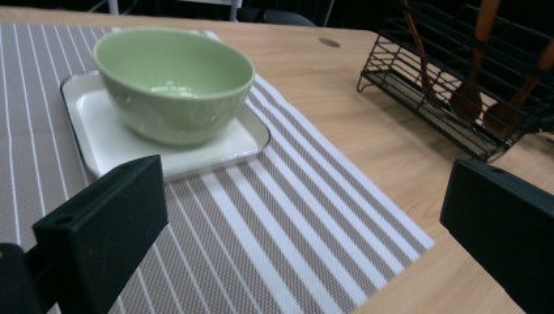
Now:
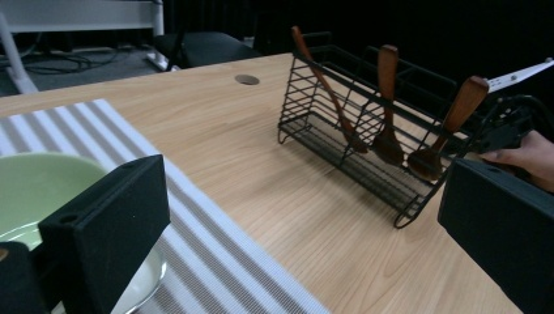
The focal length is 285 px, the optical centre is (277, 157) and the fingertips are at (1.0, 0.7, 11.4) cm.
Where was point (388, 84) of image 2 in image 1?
[487, 23]
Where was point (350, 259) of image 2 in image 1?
[418, 181]
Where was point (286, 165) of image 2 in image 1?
[363, 107]
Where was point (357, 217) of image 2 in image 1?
[426, 156]
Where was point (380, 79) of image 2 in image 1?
[480, 17]
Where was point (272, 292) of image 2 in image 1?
[351, 182]
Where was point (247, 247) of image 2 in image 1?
[330, 150]
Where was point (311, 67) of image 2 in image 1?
[408, 13]
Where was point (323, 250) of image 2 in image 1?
[393, 169]
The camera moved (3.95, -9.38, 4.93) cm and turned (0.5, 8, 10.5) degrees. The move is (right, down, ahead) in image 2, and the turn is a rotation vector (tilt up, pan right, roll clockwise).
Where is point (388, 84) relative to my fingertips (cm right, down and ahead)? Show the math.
In image 1: (487, 23)
Lens distortion: small
Corrected for the turn = (487, 23) rotated by (-0.5, -8, -10.5) degrees = (406, 7)
Disparity in y = 7 - 84 = -77 px
Pixels from centre = 7 - 157 = -150 px
Depth = (focal length * move down - pixels from centre * move ahead) / disparity = (285 * (-9.38) - (-150) * 4.93) / (-77) = (-2673.3 - (-739.5)) / (-77) = -1933.8 / (-77) = 25.1 cm
Right of the camera = (x - centre x) * depth / focal length = (388 - 277) * 25.1 / 285 = 9.8 cm
Down from the camera = (y - centre y) * depth / focal length = (84 - 157) * 25.1 / 285 = -6.4 cm
From the fingertips = (right, down, depth) - fingertips = (9.8, -6.4, 25.1) - (1.0, 0.7, 11.4) = (8.8, -7.1, 13.7) cm
Is that point where the fingertips would close? no
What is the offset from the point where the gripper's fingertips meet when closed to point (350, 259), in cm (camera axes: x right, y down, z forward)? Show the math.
In image 1: (418, 181)
Lens distortion: small
Corrected for the turn = (418, 181) rotated by (-0.5, -8, -10.5) degrees = (374, 161)
Disparity in y = 161 - 259 = -98 px
Pixels from centre = 161 - 157 = 4 px
Depth = (focal length * move down - pixels from centre * move ahead) / disparity = (285 * (-9.38) - 4 * 4.93) / (-98) = (-2673.3 - 19.72) / (-98) = -2693.02 / (-98) = 27.5 cm
Right of the camera = (x - centre x) * depth / focal length = (350 - 277) * 27.5 / 285 = 7.0 cm
Down from the camera = (y - centre y) * depth / focal length = (259 - 157) * 27.5 / 285 = 9.8 cm
From the fingertips = (right, down, depth) - fingertips = (7.0, 9.8, 27.5) - (1.0, 0.7, 11.4) = (6.0, 9.1, 16.1) cm
Is that point where the fingertips would close? no
